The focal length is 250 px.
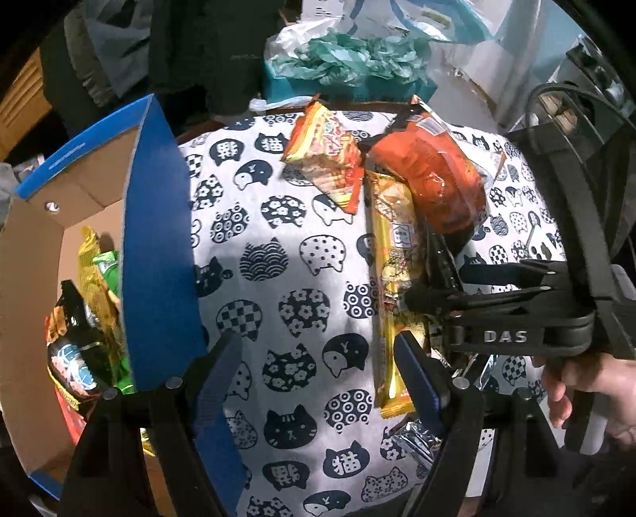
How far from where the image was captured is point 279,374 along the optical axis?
16.9cm

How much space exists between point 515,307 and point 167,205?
0.749 feet

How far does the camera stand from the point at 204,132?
1.795ft

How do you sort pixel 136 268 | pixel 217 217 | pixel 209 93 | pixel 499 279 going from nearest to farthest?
1. pixel 136 268
2. pixel 499 279
3. pixel 217 217
4. pixel 209 93

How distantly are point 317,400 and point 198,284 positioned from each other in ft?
0.447

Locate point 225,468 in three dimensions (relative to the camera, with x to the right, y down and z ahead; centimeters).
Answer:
(-6.0, 13.3, 11.2)

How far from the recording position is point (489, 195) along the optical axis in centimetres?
27.5

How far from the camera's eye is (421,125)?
0.613ft

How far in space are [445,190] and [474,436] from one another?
204mm

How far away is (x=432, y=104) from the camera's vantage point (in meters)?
0.901

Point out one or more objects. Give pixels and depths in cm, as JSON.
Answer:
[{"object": "cat-print cloth", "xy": [278, 278], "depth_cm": 19.2}, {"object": "long yellow pack", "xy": [392, 286], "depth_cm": 18.3}, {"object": "big orange bag", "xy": [433, 171], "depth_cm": 19.0}, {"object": "orange-yellow pack", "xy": [326, 159], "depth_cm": 19.1}, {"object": "blue-rimmed cardboard box", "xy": [159, 223], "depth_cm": 13.4}]

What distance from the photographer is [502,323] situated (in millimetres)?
90

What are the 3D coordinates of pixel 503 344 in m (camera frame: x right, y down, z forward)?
(0.092, 0.037, 0.090)

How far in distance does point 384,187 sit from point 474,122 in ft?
4.114

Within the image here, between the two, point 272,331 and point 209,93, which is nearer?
point 272,331

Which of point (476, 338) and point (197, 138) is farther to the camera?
point (197, 138)

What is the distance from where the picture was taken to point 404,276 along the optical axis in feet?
0.615

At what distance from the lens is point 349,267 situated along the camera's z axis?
0.698 ft
